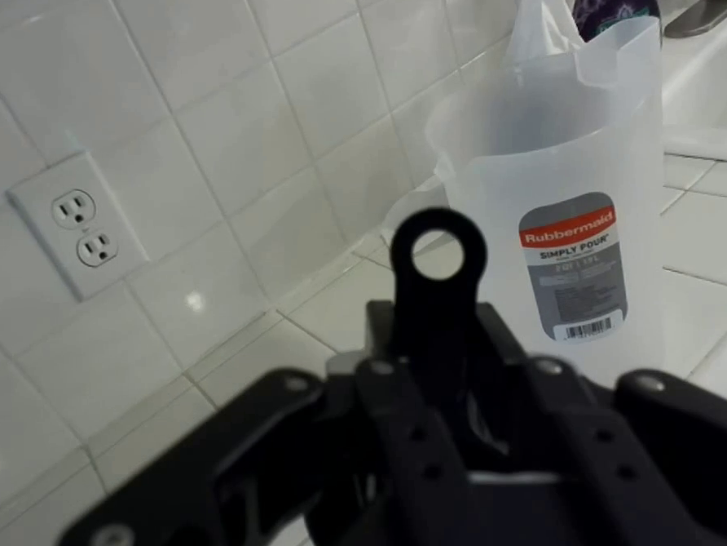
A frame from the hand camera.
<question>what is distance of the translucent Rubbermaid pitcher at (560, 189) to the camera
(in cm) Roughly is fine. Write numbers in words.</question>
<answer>thirty-one centimetres</answer>
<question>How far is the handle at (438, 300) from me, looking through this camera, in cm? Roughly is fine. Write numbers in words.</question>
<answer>sixteen centimetres</answer>
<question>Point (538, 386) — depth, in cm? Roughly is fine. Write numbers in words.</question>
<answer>twelve centimetres</answer>
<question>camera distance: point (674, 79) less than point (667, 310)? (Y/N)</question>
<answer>N</answer>
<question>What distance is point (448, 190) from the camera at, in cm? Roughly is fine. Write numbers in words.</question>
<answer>thirty-four centimetres</answer>
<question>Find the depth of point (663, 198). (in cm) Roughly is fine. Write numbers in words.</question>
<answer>fifty-nine centimetres</answer>
